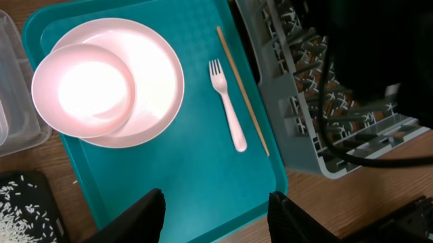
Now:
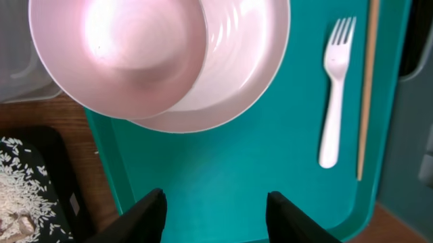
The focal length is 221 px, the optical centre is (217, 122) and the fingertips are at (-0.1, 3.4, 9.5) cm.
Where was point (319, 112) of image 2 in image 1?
[222, 113]
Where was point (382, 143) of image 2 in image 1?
[267, 124]
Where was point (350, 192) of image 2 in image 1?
[268, 166]
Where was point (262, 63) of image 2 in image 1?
[175, 94]
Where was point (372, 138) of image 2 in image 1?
[261, 123]
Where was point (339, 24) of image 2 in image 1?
[211, 64]
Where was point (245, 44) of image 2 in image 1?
[162, 87]
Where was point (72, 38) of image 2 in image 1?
[55, 102]
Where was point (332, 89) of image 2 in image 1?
[223, 98]
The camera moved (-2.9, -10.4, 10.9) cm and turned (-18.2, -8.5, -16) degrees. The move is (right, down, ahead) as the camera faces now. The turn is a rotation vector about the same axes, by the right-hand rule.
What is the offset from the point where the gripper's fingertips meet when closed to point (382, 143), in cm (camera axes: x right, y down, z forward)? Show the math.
Same point in image 1: (267, 124)
Lens distortion: small
Corrected for the turn = (267, 124) rotated by (18.2, 8.5, 16) degrees = (313, 71)
Parallax in y = 71 − 143 = -72 px
Pixels from centre = 71 − 122 = -51 px
Depth = (focal length × move down − pixels from centre × move ahead) / parallax = (221 × (-10.4) − (-51) × 10.9) / (-72) = (-2298.4 − (-555.9)) / (-72) = -1742.5 / (-72) = 24.2 cm
Right of the camera ≈ 18.4 cm
Down from the camera ≈ 2.4 cm
Offset = (right, down, depth) − fingertips = (18.4, 2.4, 24.2) − (-0.1, 3.4, 9.5) = (18.5, -1.0, 14.7) cm
Is that point where the fingertips would close? no
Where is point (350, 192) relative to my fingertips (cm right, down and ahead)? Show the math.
Same point in image 1: (268, 166)
Lens distortion: small
Corrected for the turn = (268, 166) rotated by (18.2, 8.5, 16) degrees = (297, 114)
Parallax in y = 114 − 192 = -78 px
Pixels from centre = 114 − 122 = -8 px
Depth = (focal length × move down − pixels from centre × move ahead) / parallax = (221 × (-10.4) − (-8) × 10.9) / (-78) = (-2298.4 − (-87.2)) / (-78) = -2211.2 / (-78) = 28.3 cm
Right of the camera ≈ 17.4 cm
Down from the camera ≈ 9.2 cm
Offset = (right, down, depth) − fingertips = (17.4, 9.2, 28.3) − (-0.1, 3.4, 9.5) = (17.5, 5.8, 18.8) cm
Is that point where the fingertips would close? no
